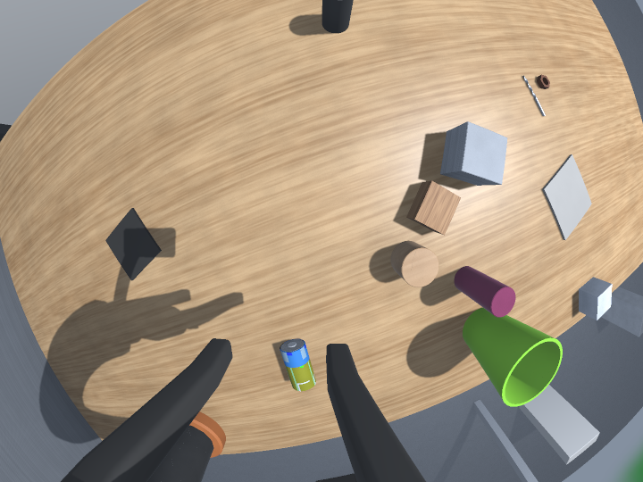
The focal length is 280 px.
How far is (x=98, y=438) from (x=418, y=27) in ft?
2.652

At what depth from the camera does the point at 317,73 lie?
229 millimetres

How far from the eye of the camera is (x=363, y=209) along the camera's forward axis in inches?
9.83

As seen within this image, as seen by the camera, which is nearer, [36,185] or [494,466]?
[36,185]

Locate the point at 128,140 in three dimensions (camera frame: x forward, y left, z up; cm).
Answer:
(23.5, 20.9, 10.9)

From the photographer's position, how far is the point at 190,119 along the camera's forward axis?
9.21 inches

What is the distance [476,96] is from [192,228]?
32.0 cm

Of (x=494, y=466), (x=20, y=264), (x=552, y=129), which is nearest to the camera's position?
(x=552, y=129)

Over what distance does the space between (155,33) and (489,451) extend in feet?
8.769

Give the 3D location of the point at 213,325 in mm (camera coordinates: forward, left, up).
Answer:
(268, 113, -89)

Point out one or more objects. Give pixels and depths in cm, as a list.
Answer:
- tile [132,245]: 25.0 cm
- battery [298,364]: 24.7 cm
- cup [506,351]: 18.4 cm
- block [433,207]: 22.5 cm
- cylinder [414,263]: 21.9 cm

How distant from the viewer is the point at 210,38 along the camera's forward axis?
21.9cm

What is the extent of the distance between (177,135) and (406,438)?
185.6cm

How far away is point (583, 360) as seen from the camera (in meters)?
1.311

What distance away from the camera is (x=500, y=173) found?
20.1cm

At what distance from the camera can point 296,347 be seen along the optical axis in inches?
9.89

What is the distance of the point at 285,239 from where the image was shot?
0.254 meters

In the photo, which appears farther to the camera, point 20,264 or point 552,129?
point 20,264
